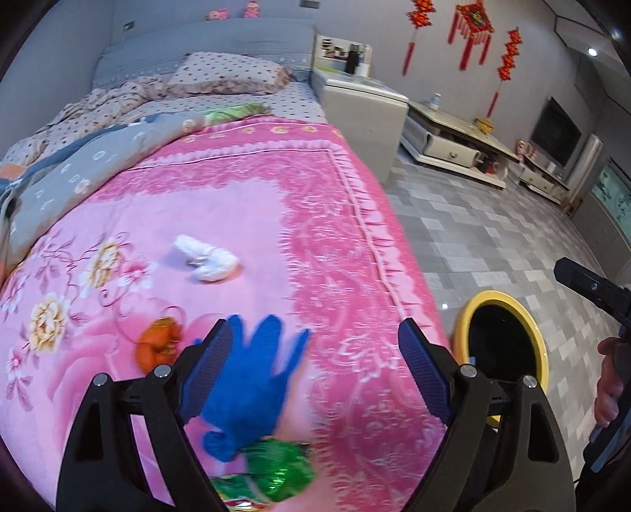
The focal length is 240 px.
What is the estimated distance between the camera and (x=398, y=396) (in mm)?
196

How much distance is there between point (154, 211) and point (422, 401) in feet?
1.559

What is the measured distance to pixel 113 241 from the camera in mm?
290

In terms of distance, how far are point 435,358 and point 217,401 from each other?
17.1 cm

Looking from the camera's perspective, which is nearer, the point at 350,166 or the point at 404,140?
the point at 350,166

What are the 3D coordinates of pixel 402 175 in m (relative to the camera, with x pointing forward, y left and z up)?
(1.649, -0.637, 0.595)

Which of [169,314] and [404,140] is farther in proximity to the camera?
[404,140]

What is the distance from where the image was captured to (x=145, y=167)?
451 millimetres

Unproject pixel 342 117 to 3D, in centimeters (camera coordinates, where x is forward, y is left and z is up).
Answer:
(105.4, -12.7, 68.5)

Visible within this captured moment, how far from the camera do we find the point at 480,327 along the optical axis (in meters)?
0.448

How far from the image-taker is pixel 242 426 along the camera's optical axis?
14.9 cm

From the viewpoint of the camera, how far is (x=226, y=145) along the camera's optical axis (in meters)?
0.530

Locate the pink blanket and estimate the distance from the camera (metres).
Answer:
[221, 205], 0.375 metres

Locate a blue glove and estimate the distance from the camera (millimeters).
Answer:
(252, 378), 189 millimeters

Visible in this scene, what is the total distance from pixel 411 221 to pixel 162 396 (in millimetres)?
1368

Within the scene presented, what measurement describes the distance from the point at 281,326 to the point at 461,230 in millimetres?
1456

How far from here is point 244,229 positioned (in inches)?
13.44

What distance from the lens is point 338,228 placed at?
14.07 inches

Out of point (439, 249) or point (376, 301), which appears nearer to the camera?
point (376, 301)
